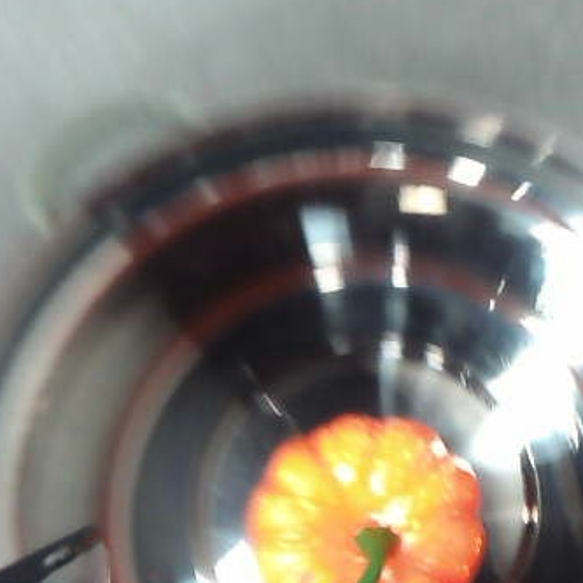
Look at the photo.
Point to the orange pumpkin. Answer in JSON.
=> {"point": [366, 531]}
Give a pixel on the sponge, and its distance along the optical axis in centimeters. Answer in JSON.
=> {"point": null, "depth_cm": null}
